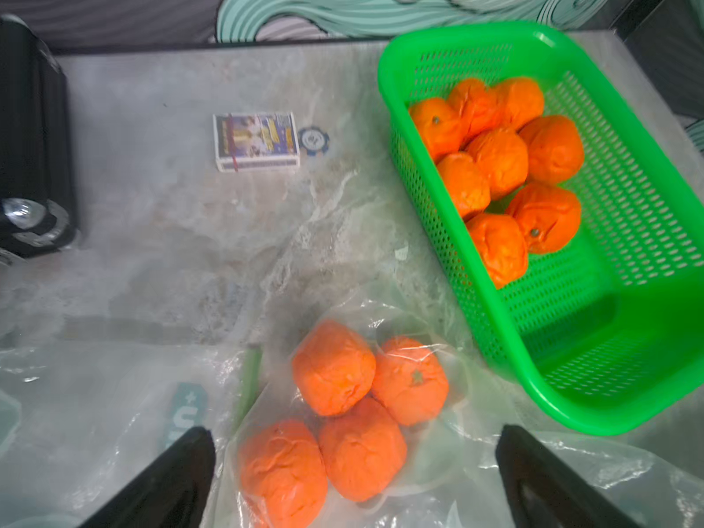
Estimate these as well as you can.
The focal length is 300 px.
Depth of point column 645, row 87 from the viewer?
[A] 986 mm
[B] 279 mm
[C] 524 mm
[C]
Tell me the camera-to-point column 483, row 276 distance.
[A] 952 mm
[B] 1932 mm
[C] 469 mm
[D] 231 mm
[D]
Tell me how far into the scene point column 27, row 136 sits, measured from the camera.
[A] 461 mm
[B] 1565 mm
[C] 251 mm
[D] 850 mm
[C]
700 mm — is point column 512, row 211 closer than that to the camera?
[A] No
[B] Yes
[B]
